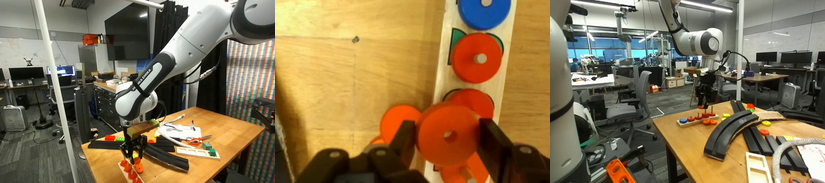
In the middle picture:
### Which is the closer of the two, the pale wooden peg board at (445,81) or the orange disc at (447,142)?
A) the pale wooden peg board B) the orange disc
B) the orange disc

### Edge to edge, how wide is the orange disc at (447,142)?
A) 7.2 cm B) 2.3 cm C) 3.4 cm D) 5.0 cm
C) 3.4 cm

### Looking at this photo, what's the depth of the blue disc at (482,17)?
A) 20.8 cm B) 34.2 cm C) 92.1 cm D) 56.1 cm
A) 20.8 cm

